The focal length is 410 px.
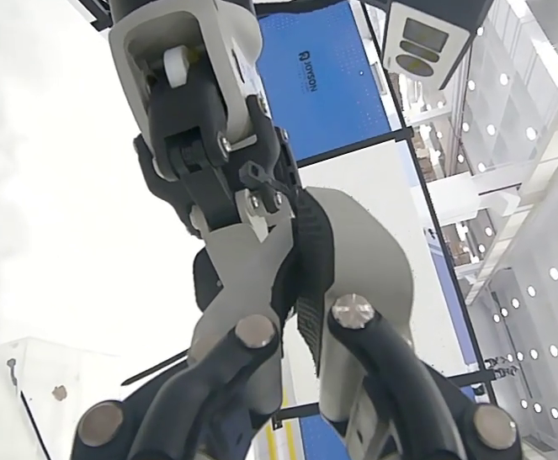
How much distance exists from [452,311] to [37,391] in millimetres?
1277

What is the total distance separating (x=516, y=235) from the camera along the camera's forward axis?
4538 mm

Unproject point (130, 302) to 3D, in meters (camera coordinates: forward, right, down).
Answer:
(0.455, -0.152, 0.072)

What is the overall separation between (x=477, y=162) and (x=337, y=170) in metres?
3.55

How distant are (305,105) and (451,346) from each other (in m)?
1.03

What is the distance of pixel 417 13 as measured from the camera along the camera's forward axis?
5.28 inches

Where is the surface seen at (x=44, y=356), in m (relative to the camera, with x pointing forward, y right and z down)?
(0.345, -0.180, 0.095)

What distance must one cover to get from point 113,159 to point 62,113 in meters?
0.07

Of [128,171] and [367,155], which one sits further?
[367,155]

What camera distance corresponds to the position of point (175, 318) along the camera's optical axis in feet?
1.73

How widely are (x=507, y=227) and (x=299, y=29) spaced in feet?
11.88

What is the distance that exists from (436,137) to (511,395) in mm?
3457

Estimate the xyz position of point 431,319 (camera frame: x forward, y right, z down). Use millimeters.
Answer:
(1346, 493, 291)

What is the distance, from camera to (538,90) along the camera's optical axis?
3.40 meters

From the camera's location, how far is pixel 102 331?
41.0 centimetres

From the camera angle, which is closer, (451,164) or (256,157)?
(256,157)

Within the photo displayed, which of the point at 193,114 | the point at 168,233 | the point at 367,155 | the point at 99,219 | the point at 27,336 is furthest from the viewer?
the point at 367,155

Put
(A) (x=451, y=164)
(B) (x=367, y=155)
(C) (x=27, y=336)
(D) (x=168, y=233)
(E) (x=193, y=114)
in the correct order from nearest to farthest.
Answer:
(E) (x=193, y=114)
(C) (x=27, y=336)
(D) (x=168, y=233)
(B) (x=367, y=155)
(A) (x=451, y=164)

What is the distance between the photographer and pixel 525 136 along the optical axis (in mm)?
3864

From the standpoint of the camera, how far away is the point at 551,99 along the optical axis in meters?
3.28

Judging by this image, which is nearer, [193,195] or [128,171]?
[193,195]

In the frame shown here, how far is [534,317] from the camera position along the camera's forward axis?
504.6 cm

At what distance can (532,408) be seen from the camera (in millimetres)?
5176
